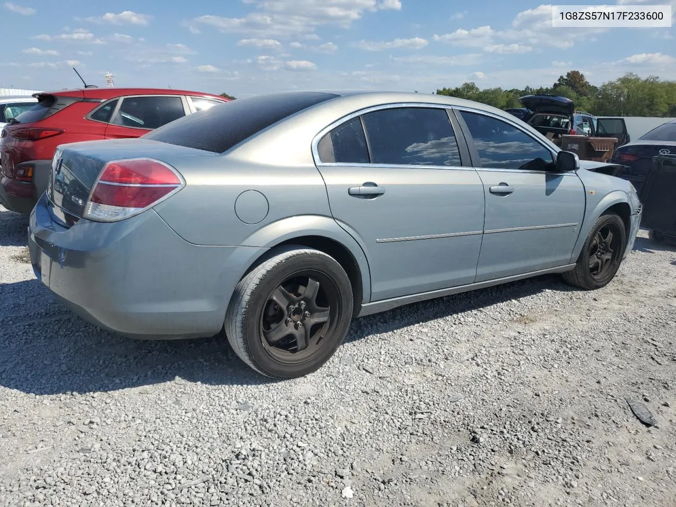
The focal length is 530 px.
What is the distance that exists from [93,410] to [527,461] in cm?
209

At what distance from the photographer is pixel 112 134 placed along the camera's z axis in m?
5.96

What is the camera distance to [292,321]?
2996 millimetres

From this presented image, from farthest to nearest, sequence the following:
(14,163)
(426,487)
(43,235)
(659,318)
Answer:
(14,163), (659,318), (43,235), (426,487)

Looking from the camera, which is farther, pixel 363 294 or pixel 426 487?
pixel 363 294

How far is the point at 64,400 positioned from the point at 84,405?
124mm

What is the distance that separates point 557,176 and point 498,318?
1233 millimetres

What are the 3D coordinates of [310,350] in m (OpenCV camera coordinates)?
(-0.16, 0.56, 3.08)

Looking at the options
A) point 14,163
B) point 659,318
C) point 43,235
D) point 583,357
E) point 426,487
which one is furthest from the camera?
point 14,163

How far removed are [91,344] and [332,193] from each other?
1770 millimetres

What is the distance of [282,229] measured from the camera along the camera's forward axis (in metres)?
2.79

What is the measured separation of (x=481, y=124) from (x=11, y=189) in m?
4.69

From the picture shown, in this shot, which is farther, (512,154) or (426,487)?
(512,154)

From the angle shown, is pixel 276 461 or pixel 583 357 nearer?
pixel 276 461

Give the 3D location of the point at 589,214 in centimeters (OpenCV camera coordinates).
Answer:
(216, -34, 459)

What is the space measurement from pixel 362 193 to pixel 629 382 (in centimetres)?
197

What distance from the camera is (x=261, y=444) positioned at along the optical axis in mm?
2439

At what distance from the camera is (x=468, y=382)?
3.12m

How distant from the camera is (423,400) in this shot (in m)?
2.89

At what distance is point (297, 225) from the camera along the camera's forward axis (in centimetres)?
283

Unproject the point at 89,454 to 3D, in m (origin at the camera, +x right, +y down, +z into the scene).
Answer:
(-1.08, 0.87, 2.31)

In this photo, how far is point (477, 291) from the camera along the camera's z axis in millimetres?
4766

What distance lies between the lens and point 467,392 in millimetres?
2994
